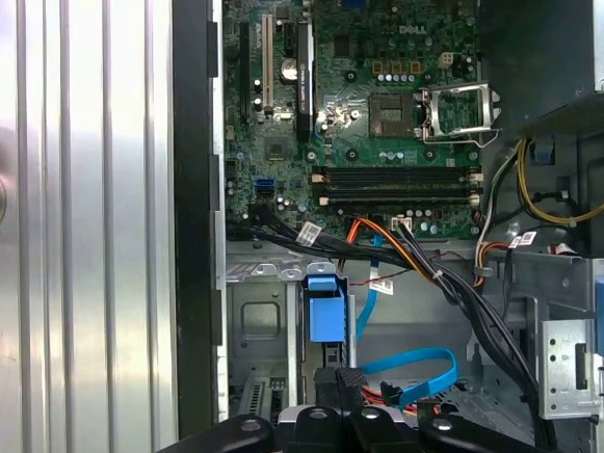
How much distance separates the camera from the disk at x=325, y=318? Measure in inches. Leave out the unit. 9.7
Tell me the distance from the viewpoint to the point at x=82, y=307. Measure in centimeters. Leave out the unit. 39.8
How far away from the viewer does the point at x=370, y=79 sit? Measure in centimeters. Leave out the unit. 39.3
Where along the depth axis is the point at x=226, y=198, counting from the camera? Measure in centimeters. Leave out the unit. 38.6
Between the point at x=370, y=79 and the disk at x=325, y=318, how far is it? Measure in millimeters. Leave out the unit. 249
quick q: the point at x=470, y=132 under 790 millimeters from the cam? yep
